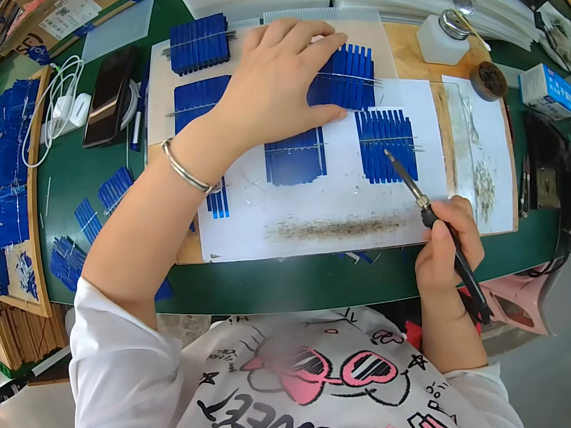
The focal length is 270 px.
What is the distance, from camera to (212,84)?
28.6 cm

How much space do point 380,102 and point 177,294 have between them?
1.164 ft

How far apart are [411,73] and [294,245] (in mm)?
259

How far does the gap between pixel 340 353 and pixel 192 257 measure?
20.1 cm

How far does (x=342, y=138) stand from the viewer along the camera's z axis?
28.9 centimetres

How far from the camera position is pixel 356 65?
24.3 cm

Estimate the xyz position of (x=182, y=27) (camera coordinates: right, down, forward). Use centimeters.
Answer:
(-13.1, -23.8, 27.2)

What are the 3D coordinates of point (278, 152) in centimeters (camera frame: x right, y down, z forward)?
(-0.8, -6.7, 29.2)

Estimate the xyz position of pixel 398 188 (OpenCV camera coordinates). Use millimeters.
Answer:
(127, -29, 288)

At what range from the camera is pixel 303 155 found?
0.29 metres

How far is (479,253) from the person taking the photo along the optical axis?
220 mm

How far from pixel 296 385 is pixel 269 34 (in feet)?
1.06

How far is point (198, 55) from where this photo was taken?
27.5 centimetres

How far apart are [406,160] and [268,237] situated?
0.18 meters

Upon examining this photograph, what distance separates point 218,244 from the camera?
0.994 ft

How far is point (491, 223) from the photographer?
28.4 cm

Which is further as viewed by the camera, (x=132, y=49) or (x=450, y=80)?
(x=132, y=49)

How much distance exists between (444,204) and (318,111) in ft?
0.47

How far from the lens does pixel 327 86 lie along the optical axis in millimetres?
254
